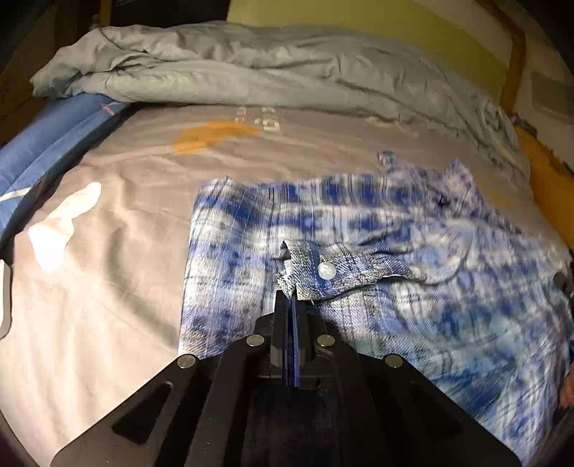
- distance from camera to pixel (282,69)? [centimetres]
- The camera is 38.6cm from pixel (282,69).
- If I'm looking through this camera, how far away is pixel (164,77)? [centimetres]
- 30.5cm from the camera.
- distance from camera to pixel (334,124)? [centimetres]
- Somewhere near 39.4cm.
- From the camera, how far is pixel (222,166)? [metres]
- Looks like 0.238m.
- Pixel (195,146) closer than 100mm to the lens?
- No.
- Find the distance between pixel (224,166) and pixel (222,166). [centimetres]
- roughly 0.2cm
